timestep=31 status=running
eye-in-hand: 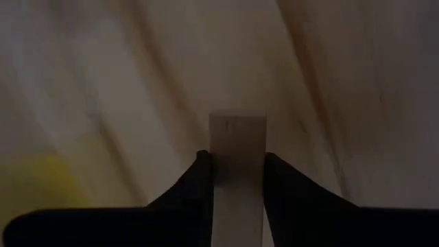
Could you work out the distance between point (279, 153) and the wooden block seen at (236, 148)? Straight line: 4.8 cm.
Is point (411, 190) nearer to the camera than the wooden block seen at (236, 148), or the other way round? The wooden block seen at (236, 148) is nearer the lens.
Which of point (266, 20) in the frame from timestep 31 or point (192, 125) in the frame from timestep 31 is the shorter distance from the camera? That would be point (266, 20) in the frame from timestep 31.
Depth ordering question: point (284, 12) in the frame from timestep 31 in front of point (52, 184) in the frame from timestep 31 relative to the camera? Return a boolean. true
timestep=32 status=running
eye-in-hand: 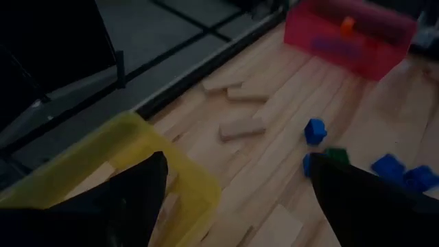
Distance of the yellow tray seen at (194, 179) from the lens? 30.8 cm.
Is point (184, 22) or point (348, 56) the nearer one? Point (348, 56), it seems.
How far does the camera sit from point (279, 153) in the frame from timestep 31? It's about 13.5 cm away.
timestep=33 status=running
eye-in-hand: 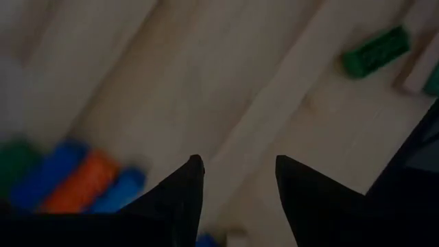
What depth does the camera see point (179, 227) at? Approximately 6.4 cm.
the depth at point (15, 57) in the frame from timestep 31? It's about 16.6 cm away.
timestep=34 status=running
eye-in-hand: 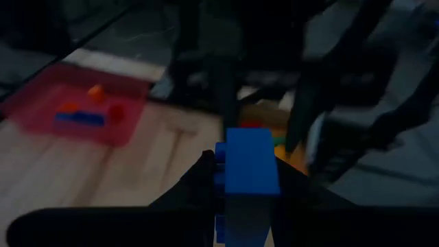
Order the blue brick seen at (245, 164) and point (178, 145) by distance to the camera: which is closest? the blue brick seen at (245, 164)
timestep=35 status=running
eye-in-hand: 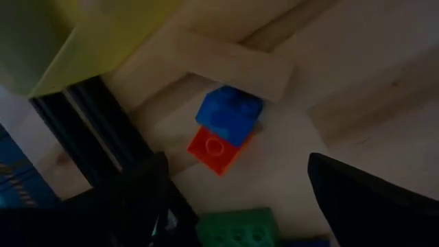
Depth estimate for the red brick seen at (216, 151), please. About 14.7 cm from the camera.
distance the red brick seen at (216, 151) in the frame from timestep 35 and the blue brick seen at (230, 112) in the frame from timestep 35 roughly 3.2 cm
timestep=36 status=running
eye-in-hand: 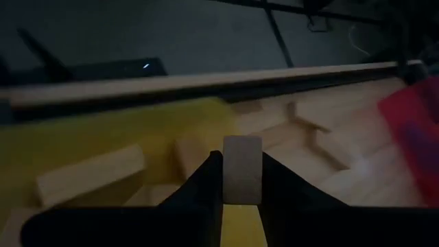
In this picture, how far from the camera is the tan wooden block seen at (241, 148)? 8.7 cm or so.
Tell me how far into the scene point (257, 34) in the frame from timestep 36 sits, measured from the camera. I'd say 169.1 cm.
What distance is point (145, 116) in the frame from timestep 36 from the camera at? 16.8 cm, roughly.
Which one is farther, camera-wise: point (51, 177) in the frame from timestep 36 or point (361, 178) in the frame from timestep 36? The farther one is point (361, 178) in the frame from timestep 36.
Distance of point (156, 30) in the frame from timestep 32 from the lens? 206.9 cm, roughly.
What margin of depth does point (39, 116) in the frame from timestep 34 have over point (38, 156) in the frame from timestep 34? Close to 7.0 cm.
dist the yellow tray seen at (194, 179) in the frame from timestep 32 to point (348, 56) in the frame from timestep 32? About 42.2 cm apart.
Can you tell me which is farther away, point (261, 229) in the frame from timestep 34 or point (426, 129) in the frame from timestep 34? I think point (426, 129) in the frame from timestep 34.
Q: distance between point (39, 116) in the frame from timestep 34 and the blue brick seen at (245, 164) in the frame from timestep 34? Somewhere around 62.5 cm.
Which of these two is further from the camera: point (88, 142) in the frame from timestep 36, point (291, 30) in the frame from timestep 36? Point (291, 30) in the frame from timestep 36 is the more distant one.
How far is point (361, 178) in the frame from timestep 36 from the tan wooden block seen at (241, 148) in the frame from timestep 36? I'd say 34.9 cm.
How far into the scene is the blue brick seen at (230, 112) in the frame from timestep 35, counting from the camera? The depth is 12.8 cm.
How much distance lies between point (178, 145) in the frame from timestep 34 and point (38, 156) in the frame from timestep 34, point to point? Roughly 28.7 cm.
